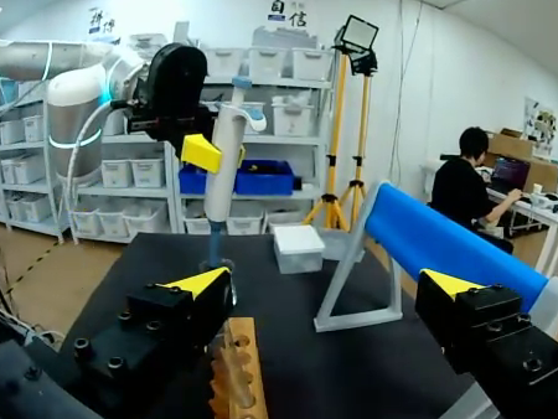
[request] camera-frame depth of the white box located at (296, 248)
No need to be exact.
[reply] 0.58 metres
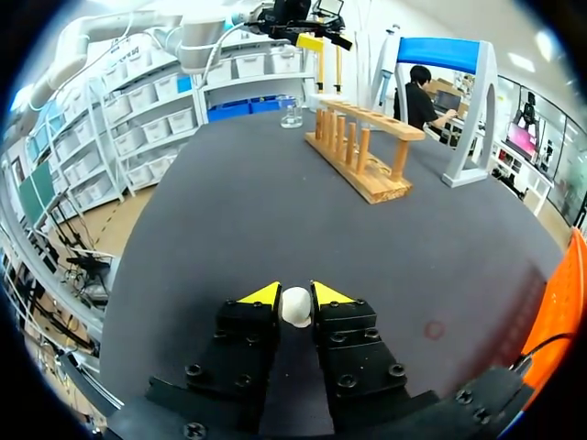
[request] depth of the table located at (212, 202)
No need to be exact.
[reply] 0.23 metres
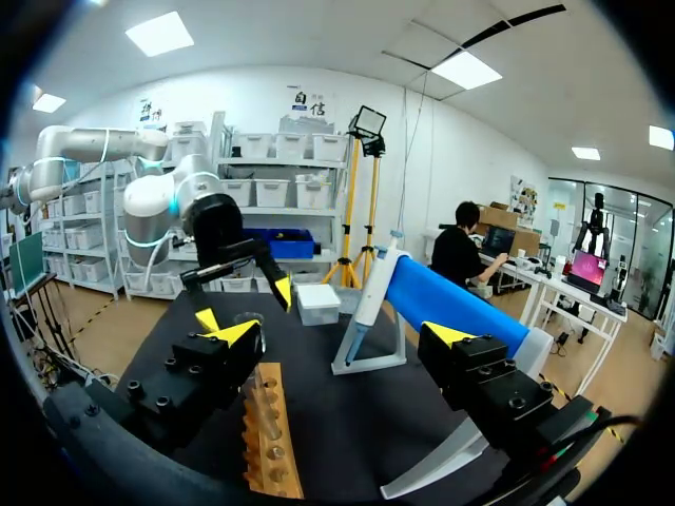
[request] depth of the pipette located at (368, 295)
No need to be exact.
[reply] 0.31 metres
